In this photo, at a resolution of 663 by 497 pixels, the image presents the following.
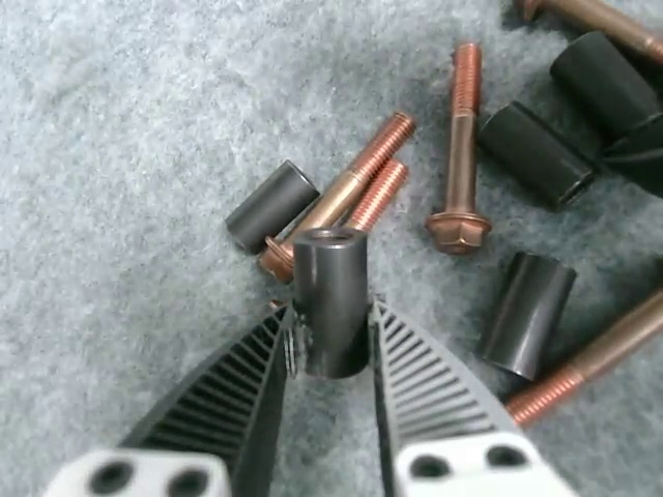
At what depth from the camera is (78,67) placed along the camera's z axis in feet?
0.788

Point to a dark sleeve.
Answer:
(333, 295)

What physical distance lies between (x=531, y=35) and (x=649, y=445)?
13.2cm

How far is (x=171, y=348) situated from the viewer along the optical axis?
0.180 m

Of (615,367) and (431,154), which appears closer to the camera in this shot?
(615,367)

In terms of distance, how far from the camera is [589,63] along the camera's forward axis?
0.468ft

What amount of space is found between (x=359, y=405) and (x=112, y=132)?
169 millimetres

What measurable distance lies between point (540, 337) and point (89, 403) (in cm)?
16.8

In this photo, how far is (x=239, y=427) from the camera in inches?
3.49

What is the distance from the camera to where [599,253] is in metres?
0.138

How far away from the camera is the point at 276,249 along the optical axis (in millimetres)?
160

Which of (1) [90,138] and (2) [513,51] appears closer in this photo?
(2) [513,51]

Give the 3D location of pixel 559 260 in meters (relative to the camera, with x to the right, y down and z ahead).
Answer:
(0.069, 0.004, 0.142)

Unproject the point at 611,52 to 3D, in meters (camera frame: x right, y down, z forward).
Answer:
(0.085, -0.060, 0.143)

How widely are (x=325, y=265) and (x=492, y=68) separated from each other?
3.88 inches

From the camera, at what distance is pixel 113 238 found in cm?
20.3

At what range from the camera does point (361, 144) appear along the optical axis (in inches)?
6.85

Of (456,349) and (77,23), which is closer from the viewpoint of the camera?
(456,349)
